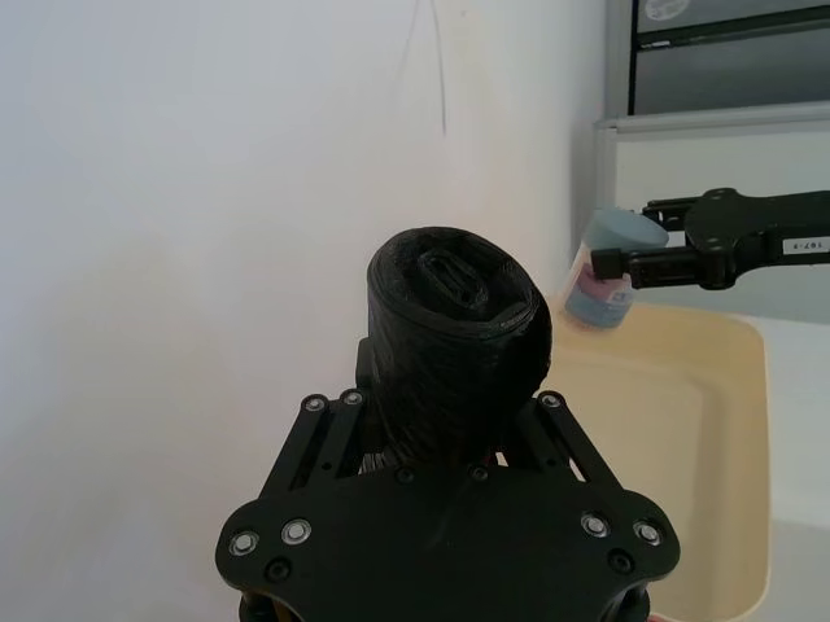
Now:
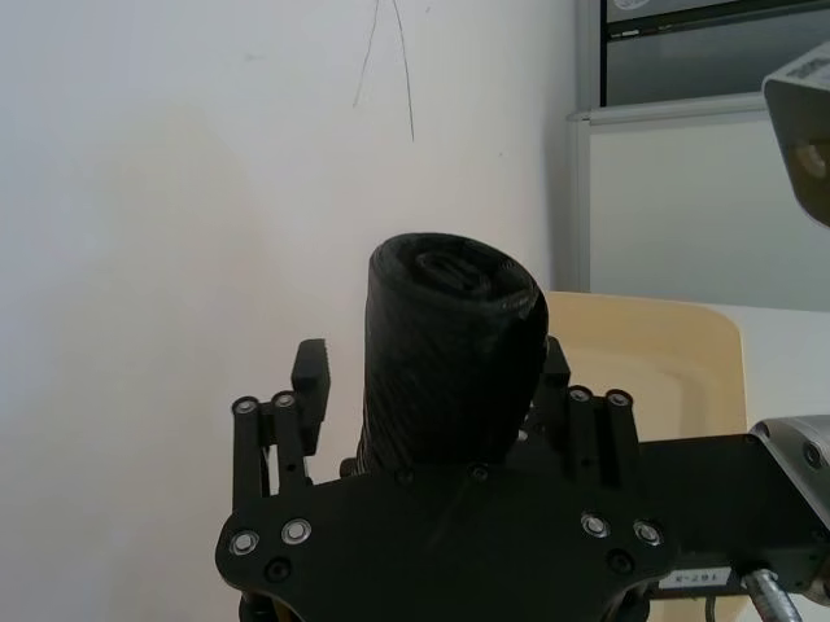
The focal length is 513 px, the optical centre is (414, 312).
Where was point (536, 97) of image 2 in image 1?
[564, 103]
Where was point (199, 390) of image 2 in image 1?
[229, 370]
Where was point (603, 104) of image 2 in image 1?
[631, 112]
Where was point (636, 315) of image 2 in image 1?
[659, 323]
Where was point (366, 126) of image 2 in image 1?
[399, 121]
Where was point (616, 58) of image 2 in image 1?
[646, 68]
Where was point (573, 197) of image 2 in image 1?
[598, 205]
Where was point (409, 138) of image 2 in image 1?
[440, 135]
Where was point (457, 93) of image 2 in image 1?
[488, 95]
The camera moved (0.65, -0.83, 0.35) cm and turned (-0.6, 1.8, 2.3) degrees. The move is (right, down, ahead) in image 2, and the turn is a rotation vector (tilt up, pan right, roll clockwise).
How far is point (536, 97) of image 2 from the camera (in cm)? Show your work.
Match in image 1: (564, 103)
Lens distortion: small
Without the rotation = (564, 103) rotated by (0.6, -1.8, -2.3) degrees = (539, 93)
Shift in y = 93 - 97 = -4 px, too small to triangulate
Depth by eye ≈ 81.1 cm
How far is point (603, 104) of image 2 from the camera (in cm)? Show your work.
Match in image 1: (631, 112)
Lens distortion: small
Without the rotation = (631, 112) rotated by (0.6, -1.8, -2.3) degrees = (605, 100)
Shift in y = 100 - 104 = -4 px, too small to triangulate
Depth by eye ≈ 124.2 cm
